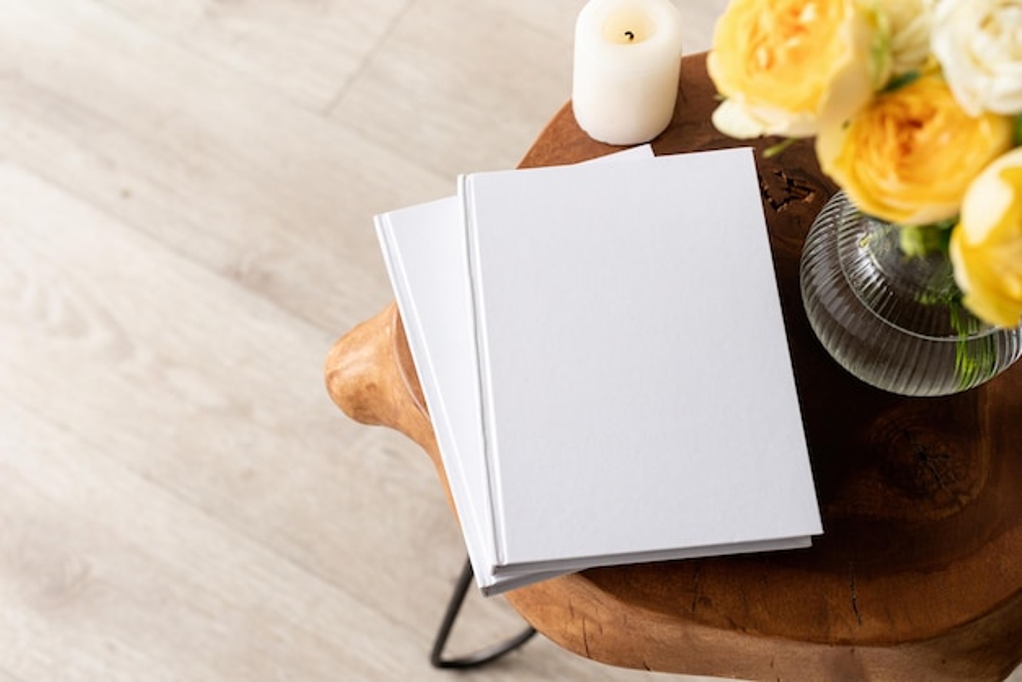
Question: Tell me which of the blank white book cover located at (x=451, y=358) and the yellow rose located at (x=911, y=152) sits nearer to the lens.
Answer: The yellow rose.

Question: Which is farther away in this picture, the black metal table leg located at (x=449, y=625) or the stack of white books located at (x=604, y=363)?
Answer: The black metal table leg.

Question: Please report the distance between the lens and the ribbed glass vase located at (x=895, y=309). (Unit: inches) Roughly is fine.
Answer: 32in.

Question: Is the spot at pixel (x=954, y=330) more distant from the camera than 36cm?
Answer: Yes.

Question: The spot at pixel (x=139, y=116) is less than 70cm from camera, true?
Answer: No.

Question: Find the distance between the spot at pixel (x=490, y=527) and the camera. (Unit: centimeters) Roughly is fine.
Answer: 80cm.

